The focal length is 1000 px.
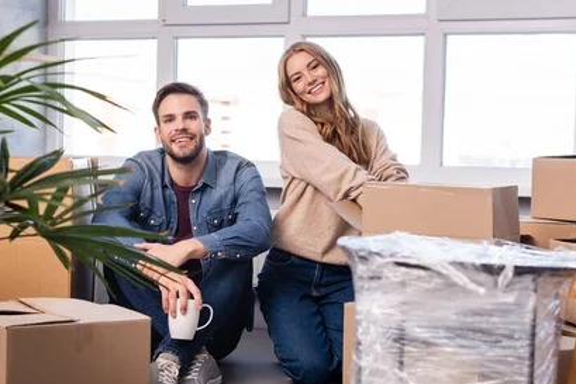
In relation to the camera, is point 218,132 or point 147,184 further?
point 218,132

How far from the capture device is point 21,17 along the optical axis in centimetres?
413

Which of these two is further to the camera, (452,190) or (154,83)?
(154,83)

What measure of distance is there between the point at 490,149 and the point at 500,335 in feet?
7.36

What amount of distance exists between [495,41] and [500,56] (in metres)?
0.06

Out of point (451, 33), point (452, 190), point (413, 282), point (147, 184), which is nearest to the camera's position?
point (413, 282)

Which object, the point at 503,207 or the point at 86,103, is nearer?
the point at 503,207

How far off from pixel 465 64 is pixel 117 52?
149 cm

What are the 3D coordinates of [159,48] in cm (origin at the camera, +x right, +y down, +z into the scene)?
(-54, -60, 419)

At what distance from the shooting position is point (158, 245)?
288 centimetres

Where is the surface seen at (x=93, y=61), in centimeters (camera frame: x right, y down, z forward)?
(-84, -57, 431)

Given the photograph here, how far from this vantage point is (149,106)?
4260 mm

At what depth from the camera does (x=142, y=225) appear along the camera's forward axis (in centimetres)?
314

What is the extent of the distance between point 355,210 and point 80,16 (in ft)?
6.48

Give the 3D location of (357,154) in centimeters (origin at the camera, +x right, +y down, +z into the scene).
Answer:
(21, -12, 312)

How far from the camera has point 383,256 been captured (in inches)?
68.3

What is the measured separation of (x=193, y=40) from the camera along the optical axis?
4204mm

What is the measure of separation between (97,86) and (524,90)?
1.80 meters

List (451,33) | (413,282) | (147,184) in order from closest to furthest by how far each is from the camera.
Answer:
(413,282) < (147,184) < (451,33)

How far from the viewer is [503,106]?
384cm

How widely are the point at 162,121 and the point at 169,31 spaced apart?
3.83 feet

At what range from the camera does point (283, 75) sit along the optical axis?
317 cm

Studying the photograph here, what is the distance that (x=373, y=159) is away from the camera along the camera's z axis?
315cm
